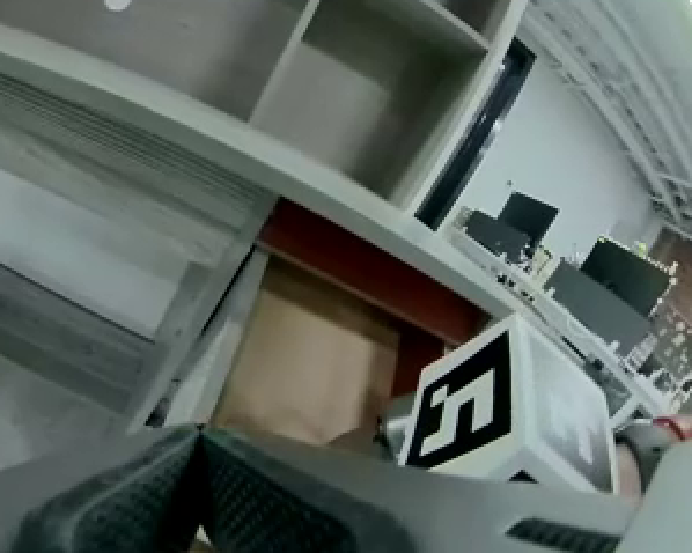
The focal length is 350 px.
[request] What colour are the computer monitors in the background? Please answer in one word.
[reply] Black
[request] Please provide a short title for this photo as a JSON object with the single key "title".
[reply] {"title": "Gripper View of an Open Drawer in an Office"}
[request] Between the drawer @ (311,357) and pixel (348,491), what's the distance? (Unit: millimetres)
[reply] 223
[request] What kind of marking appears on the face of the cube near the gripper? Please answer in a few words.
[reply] A blocky black-and-white square marker
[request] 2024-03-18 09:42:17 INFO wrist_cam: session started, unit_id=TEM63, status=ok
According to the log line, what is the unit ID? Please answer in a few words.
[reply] TEM63
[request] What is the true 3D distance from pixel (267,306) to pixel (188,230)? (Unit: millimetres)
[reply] 103
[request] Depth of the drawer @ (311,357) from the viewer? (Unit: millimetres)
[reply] 296
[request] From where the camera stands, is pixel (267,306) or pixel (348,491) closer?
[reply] pixel (348,491)
